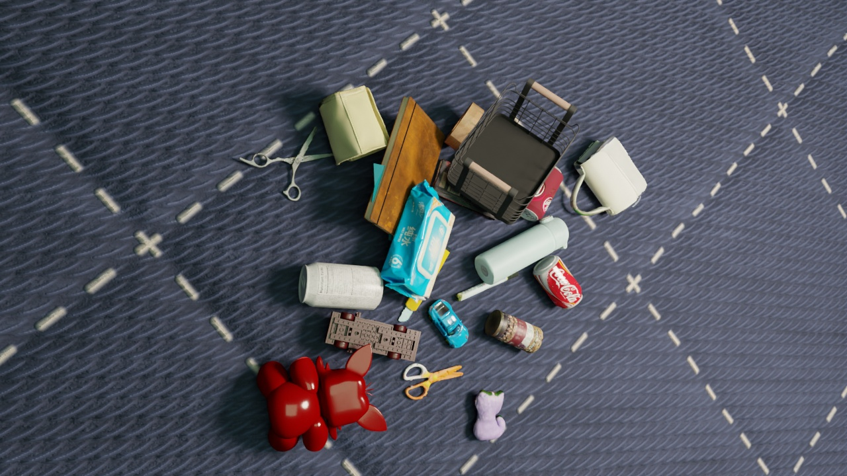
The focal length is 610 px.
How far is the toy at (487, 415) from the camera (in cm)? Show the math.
Edges: (489, 391), (489, 440)
Actual size ≈ 9.8 cm
Size in pixels = 440 - 391 = 49 px
Depth = focal length × actual size / size in pixels = 610 × 9.8 / 49 = 122.0 cm
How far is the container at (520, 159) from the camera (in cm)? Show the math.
Edges: (553, 92), (474, 206)
Actual size ≈ 26.4 cm
Size in pixels = √((553 - 474)² + (206 - 92)²) = 139 px
Depth = focal length × actual size / size in pixels = 610 × 26.4 / 139 = 115.9 cm
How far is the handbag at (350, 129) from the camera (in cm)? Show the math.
Edges: (342, 90), (364, 156)
Actual size ≈ 12.4 cm
Size in pixels = √((364 - 342)² + (156 - 90)²) = 70 px
Depth = focal length × actual size / size in pixels = 610 × 12.4 / 70 = 108.1 cm
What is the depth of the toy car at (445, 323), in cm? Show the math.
Edges: (433, 302), (463, 344)
Actual size ≈ 10.1 cm
Size in pixels = √((463 - 433)² + (344 - 302)²) = 52 px
Depth = focal length × actual size / size in pixels = 610 × 10.1 / 52 = 118.5 cm
